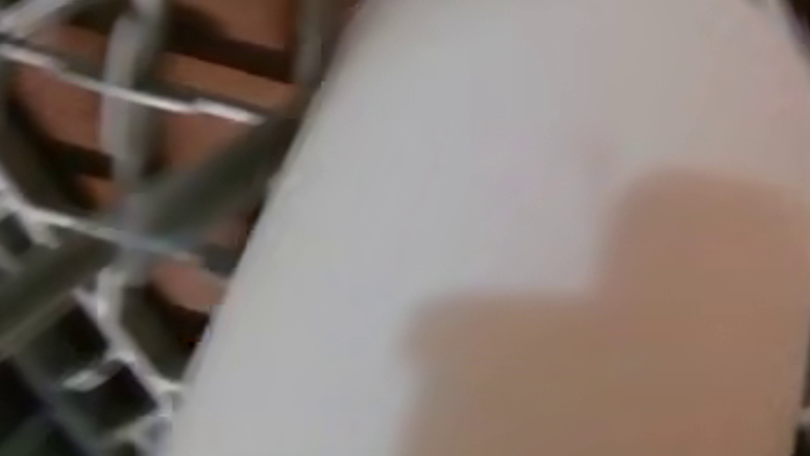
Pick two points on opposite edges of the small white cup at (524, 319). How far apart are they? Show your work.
Physical size ≈ 6.3 cm
Edges: (238, 270), (803, 367)
Apparent size = √((803 − 238)² + (367 − 270)²) = 573 px
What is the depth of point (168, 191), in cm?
11.3
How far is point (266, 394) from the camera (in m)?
0.072
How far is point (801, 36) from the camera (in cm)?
16.6
